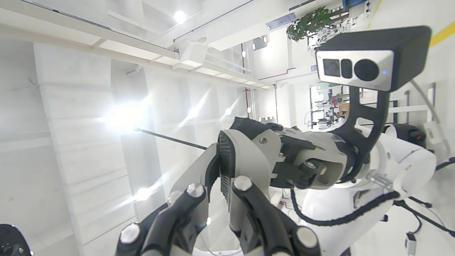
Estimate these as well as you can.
**Question:** The plant is how far from the camera (m)?
**Answer:** ~4.45 m.

**Question:** Measure the width of the plant from the image. (Unit: m)
**Answer:** ~0.53 m.

